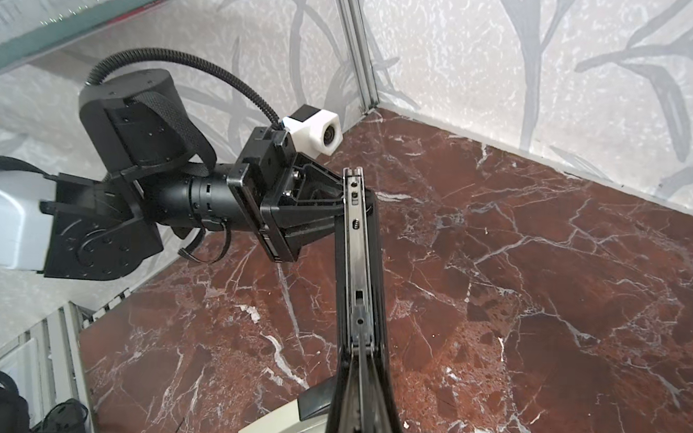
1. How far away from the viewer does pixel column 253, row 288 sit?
54.9 centimetres
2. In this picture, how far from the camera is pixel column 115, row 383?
50.0 centimetres
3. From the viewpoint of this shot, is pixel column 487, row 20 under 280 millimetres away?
No
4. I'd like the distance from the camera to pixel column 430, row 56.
67.6 centimetres
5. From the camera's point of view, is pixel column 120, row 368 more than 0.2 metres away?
Yes
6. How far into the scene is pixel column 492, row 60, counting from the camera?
57.9 centimetres
